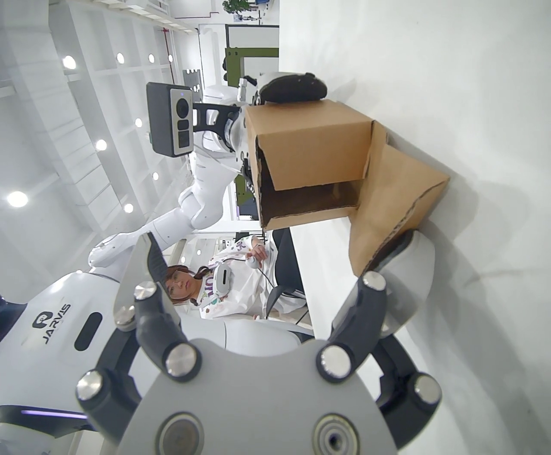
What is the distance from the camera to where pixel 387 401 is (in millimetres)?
63

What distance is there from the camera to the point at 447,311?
7.9 centimetres

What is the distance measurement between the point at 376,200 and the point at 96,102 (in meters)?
5.963

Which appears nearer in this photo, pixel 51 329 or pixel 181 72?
pixel 51 329

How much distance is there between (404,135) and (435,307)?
0.084m

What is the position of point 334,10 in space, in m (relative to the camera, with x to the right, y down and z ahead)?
(0.059, -0.183, 0.173)

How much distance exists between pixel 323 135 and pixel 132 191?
236.11 inches

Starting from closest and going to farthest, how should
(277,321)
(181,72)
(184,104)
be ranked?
(184,104) → (277,321) → (181,72)

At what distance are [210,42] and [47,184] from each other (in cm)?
553.6

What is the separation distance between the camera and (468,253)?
70 millimetres

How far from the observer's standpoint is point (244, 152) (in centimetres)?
25.5

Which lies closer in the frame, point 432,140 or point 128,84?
point 432,140

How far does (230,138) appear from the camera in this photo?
10.75 inches

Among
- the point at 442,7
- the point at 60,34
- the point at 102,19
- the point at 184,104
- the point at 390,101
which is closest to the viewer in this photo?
the point at 442,7

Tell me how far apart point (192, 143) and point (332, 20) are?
186mm

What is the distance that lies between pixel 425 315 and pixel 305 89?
0.172m

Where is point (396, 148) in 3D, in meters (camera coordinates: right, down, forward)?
(0.070, -0.036, 0.110)

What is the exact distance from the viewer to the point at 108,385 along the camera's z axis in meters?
0.055

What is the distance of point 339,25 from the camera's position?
166 mm

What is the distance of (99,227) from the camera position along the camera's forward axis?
4311mm

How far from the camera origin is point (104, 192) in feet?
14.754

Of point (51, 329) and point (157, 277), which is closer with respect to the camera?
point (157, 277)

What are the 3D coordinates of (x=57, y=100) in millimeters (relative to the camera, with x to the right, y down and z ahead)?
(-3960, -2119, 3501)
